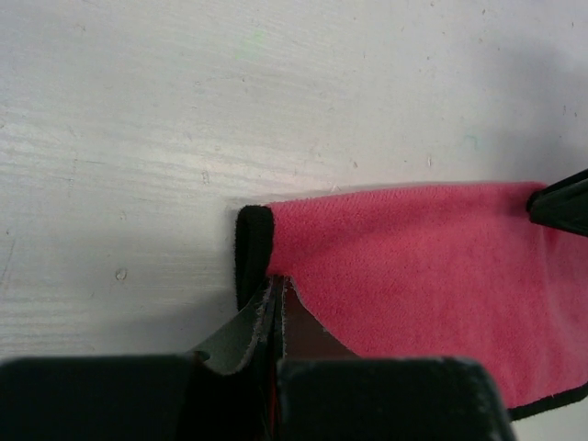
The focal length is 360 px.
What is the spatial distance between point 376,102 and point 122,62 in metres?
0.115

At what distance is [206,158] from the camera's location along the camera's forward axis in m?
0.141

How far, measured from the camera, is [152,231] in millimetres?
131

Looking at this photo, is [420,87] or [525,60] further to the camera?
[525,60]

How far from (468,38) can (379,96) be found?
8.2 centimetres

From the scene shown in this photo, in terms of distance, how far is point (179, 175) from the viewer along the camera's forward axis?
0.136 m

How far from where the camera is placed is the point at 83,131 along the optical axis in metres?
0.121

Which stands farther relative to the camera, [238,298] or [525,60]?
[525,60]

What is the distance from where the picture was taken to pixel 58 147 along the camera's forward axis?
0.388 feet

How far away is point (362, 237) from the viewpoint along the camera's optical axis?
17.0 centimetres

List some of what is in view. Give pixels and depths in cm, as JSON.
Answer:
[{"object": "cloth", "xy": [413, 265], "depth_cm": 18.5}]

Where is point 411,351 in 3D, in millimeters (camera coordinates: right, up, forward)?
(57, -65, 182)

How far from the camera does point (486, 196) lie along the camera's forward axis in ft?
0.680

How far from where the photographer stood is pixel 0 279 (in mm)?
111

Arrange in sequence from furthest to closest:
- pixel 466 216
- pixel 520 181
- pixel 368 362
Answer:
pixel 520 181 → pixel 466 216 → pixel 368 362

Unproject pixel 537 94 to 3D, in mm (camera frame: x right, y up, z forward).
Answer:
(163, 89, 243)

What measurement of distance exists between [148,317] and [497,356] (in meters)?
0.192

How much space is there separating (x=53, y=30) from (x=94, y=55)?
0.51 inches
